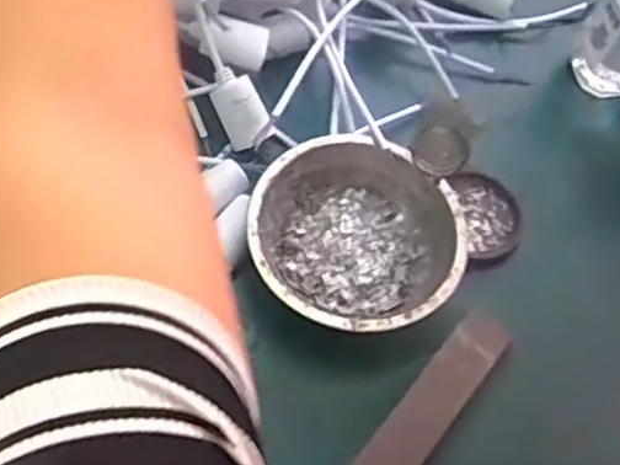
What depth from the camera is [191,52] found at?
1.666 ft

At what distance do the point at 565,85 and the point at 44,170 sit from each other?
0.445m

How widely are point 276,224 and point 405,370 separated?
12.1 cm

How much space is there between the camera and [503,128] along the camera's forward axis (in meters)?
0.549

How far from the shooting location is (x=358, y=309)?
465 mm

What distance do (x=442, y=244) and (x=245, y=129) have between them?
0.143m

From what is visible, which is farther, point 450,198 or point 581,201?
point 581,201

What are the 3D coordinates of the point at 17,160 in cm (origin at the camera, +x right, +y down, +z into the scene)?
(-8.4, -2.1, 21.0)

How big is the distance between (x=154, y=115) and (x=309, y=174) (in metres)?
0.262

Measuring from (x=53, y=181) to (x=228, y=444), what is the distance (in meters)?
0.093

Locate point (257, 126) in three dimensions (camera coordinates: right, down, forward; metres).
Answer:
(-0.035, -0.068, 0.490)

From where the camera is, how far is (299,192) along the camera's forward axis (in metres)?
0.495

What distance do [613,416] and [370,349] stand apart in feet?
0.475

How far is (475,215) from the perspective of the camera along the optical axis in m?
0.509

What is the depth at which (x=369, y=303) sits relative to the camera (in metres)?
0.467

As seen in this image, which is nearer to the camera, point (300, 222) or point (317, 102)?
point (300, 222)

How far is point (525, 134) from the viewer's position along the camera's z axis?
1.802ft

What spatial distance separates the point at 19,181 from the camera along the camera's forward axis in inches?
8.21

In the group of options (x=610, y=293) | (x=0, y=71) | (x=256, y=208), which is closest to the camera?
(x=0, y=71)

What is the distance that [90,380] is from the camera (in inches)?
6.40

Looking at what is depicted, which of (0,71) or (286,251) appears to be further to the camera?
(286,251)

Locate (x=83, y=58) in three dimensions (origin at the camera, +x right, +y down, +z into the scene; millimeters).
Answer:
(-69, -53, 225)

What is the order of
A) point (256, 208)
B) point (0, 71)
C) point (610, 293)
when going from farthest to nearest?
point (610, 293) > point (256, 208) > point (0, 71)
